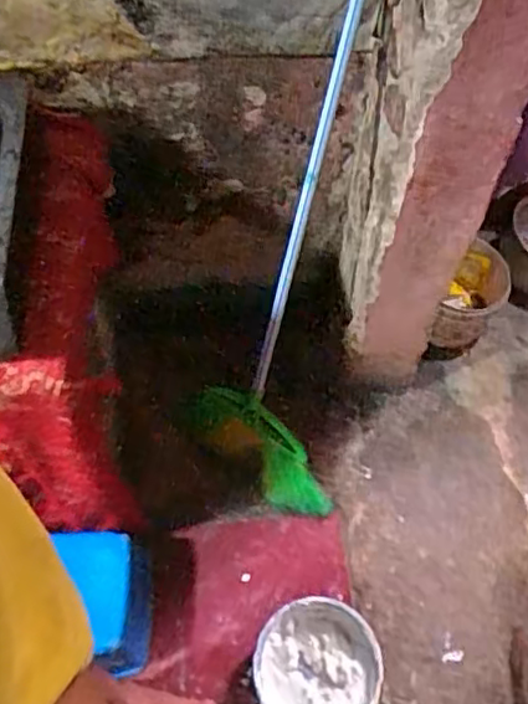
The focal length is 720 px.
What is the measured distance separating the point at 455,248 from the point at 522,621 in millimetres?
695

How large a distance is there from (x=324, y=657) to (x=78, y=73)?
1028mm

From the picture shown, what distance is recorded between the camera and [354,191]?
1.269m

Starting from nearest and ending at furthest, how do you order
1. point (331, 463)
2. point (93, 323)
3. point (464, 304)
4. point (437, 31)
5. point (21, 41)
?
point (437, 31)
point (21, 41)
point (93, 323)
point (331, 463)
point (464, 304)

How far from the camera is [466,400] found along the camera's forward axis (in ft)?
5.146

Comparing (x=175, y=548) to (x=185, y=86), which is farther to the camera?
(x=175, y=548)

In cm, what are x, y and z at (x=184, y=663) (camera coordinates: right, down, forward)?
(-13.2, 51.7, 130.1)

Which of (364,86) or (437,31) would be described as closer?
(437,31)

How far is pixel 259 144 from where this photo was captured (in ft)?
3.854

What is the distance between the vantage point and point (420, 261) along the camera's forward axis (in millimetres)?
1143

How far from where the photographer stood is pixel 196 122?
1.145 meters

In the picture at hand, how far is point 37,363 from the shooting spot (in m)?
0.866

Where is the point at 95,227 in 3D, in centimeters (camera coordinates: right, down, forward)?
(-28.7, -21.2, 121.9)

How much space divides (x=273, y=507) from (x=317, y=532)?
0.094 m

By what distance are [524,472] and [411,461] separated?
24.3cm

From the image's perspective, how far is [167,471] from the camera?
143.3 centimetres

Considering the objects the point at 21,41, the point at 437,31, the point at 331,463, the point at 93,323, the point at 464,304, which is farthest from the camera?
the point at 464,304

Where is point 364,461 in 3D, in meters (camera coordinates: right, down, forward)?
(0.203, 0.215, 1.479)

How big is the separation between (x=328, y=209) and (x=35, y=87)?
568mm

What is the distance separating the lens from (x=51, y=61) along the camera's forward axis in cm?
101.0

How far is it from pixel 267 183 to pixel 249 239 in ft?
0.426

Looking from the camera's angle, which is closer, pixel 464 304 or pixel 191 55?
pixel 191 55

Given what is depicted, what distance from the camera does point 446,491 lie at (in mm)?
1407
